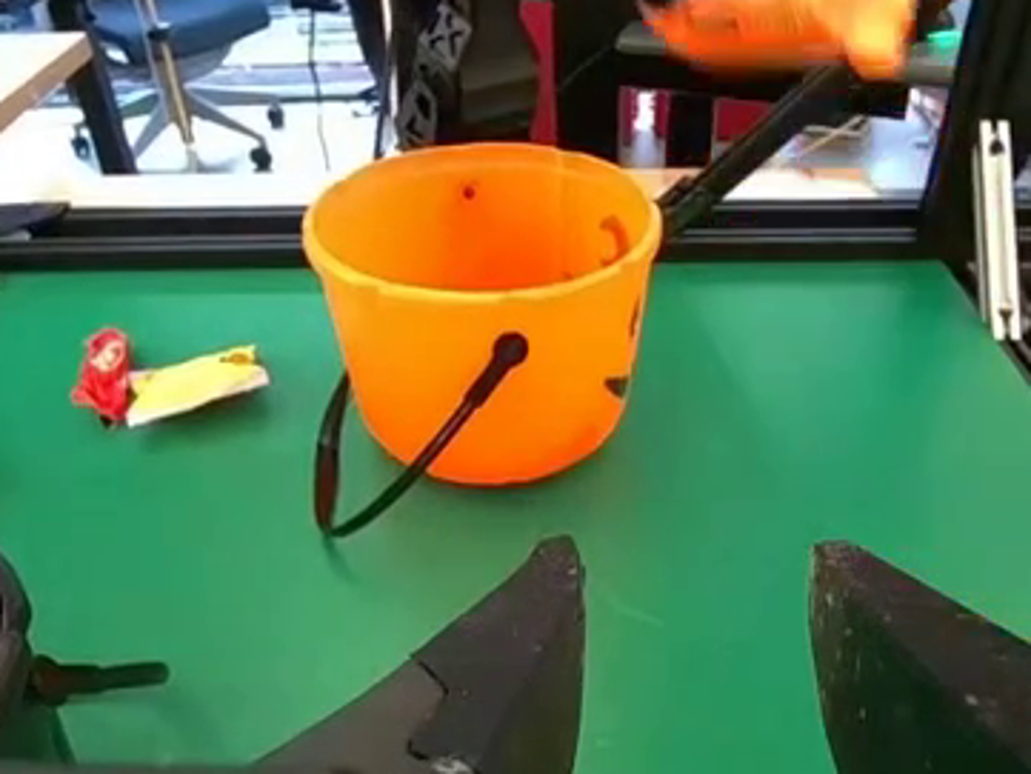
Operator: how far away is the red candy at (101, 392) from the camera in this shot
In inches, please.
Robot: Roughly 21.3 inches
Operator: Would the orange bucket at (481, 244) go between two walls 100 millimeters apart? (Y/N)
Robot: N
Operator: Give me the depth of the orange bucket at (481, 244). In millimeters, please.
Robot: Roughly 563 millimeters
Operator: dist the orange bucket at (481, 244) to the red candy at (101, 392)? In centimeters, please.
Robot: Roughly 24.1 centimeters
